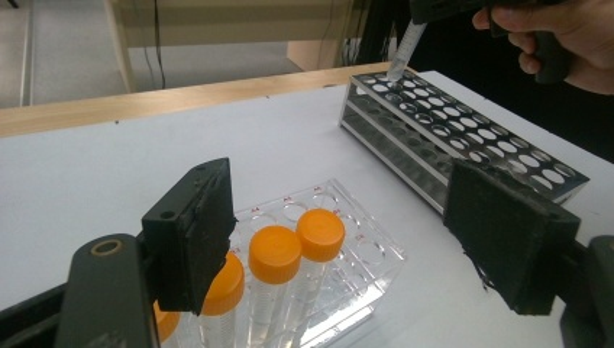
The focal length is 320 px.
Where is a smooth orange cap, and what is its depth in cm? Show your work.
Position in the image: (222, 299)
Edge pixels: (214, 315), (240, 262)
Size in pixels = sqrt((240 - 214)^2 + (315 - 262)^2) = 59 px
Physical size: about 1.9 cm
Distance from the camera = focal length * physical size / size in pixels = 320 * 1.9 / 59 = 10.3 cm
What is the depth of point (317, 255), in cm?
12.9
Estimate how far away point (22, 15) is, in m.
2.384
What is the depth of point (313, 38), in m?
1.733
